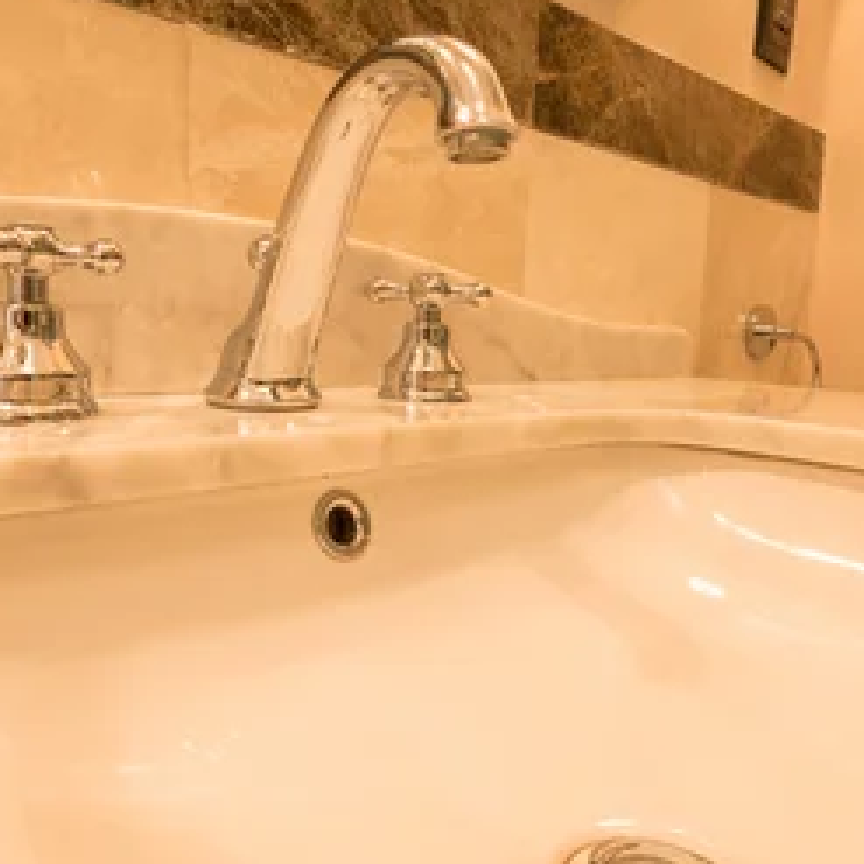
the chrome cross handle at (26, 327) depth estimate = 41.3 centimetres
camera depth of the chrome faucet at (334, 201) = 44.6 centimetres
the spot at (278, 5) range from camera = 58.2 centimetres
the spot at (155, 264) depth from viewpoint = 51.3 centimetres
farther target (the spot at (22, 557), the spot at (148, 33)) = the spot at (148, 33)
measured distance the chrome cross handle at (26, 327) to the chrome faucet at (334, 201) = 12.8 centimetres
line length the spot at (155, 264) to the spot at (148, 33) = 11.4 centimetres
